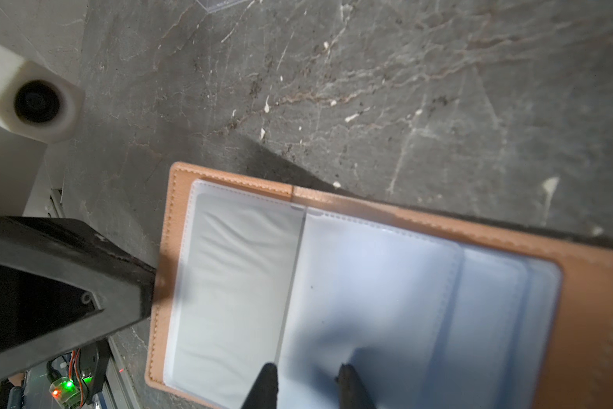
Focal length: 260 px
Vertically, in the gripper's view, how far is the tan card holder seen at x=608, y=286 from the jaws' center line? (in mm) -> Up by 48 mm
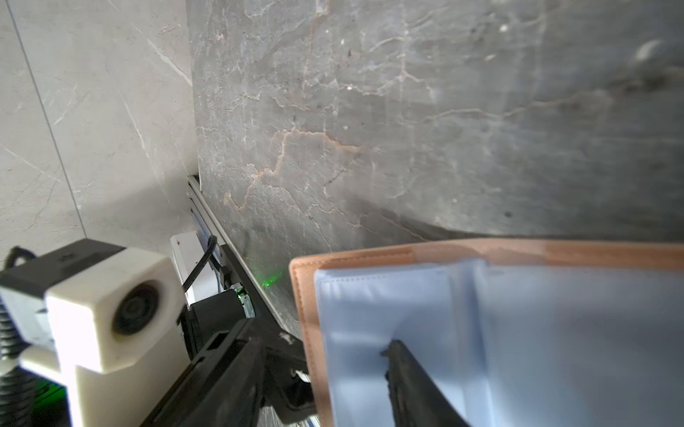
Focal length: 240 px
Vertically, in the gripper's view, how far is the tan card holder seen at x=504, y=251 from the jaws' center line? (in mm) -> Up by 38 mm
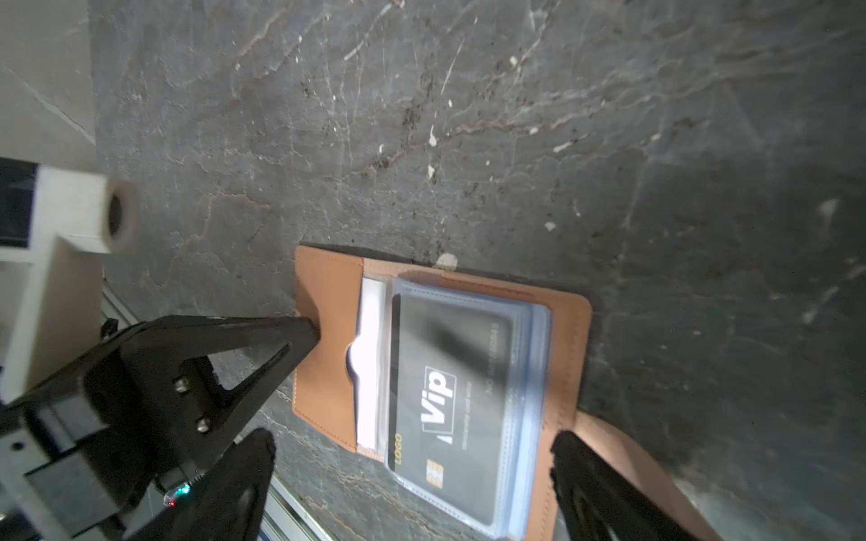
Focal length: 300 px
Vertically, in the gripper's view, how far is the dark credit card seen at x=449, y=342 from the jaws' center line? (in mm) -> Up by 5 mm
